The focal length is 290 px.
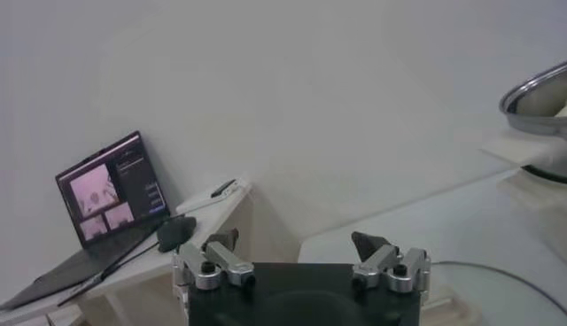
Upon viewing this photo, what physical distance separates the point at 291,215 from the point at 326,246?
0.439 feet

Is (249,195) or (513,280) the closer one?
(513,280)

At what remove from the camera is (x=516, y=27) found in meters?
0.565

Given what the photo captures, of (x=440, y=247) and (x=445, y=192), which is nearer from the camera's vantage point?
(x=440, y=247)

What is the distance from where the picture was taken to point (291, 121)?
711mm

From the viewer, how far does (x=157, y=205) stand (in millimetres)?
813

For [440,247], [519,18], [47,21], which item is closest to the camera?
[440,247]

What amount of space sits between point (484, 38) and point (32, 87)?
116.7 cm

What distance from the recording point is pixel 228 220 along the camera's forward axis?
2.713ft

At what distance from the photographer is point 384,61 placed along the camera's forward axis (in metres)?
0.631

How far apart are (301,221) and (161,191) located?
1.306ft

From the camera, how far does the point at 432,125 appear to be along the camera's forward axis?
2.116ft

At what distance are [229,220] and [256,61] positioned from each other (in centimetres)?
43.3

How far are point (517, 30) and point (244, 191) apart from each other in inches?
26.32

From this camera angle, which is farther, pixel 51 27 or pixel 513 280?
pixel 51 27

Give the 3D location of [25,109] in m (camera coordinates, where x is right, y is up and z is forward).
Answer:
(-0.779, 0.164, 0.866)

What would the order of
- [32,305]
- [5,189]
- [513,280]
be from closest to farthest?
[513,280], [32,305], [5,189]

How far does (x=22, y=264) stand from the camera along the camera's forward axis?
1.059 m

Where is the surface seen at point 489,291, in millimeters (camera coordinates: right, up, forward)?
(282, -175, 397)

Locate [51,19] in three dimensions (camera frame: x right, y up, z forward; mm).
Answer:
(-622, 387, 770)

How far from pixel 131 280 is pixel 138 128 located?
0.457 m

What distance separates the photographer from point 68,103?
2.723ft

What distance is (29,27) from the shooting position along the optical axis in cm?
79.0
